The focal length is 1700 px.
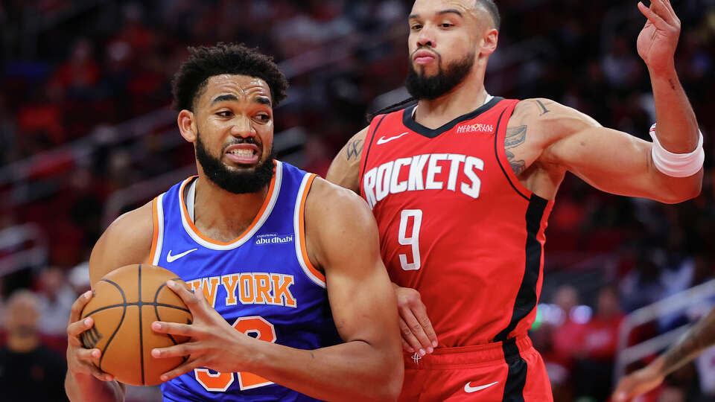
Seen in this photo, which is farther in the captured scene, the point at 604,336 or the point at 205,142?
the point at 604,336

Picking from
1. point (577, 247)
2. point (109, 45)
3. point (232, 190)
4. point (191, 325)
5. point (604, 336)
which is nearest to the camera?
point (191, 325)

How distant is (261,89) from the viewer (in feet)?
23.9

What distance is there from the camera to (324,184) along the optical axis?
7.34 m

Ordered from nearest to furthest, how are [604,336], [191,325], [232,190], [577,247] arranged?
[191,325] → [232,190] → [604,336] → [577,247]

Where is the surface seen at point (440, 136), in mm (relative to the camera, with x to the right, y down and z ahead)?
(387, -300, 7926)

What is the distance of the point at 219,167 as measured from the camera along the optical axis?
7.11 m

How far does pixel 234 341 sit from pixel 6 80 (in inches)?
834

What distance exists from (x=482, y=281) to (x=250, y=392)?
1200mm

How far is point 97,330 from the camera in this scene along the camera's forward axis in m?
5.94

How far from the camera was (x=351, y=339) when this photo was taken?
6.54 metres

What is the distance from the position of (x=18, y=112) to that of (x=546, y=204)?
18.9 m

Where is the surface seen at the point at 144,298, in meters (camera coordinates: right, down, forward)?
(-0.74, 0.34, 5.96)

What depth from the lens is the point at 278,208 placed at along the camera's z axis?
7.23 m

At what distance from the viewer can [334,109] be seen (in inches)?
924

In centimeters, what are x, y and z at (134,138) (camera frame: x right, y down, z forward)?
(-314, -88, 2398)

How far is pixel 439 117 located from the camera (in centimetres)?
812

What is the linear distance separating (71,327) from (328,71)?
2111 cm

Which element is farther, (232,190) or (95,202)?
(95,202)

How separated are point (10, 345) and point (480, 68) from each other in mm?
7886

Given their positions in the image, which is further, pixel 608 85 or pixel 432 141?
pixel 608 85

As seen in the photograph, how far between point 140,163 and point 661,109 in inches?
662

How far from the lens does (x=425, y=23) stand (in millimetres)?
7969
